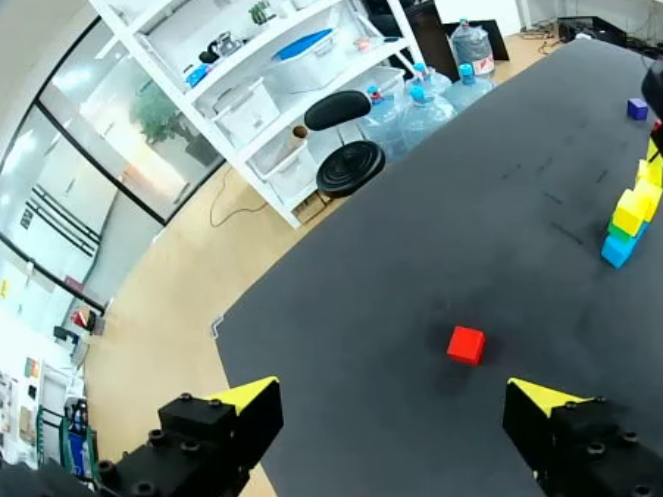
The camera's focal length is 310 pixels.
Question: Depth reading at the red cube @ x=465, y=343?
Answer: Depth: 28 cm.

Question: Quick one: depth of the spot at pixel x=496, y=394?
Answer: Close to 25 cm.

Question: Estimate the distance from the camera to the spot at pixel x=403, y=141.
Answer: The camera is 136 cm from the spot at pixel x=403, y=141.

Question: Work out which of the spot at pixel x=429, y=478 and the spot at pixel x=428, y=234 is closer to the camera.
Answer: The spot at pixel x=429, y=478, I think.

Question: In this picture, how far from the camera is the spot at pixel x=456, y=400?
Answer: Its depth is about 27 cm.

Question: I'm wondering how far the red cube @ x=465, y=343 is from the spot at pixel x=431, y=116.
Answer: 118 cm or so.

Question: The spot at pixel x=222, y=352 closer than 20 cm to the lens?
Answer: No.

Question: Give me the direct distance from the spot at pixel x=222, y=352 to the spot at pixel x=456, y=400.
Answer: Approximately 39 cm.

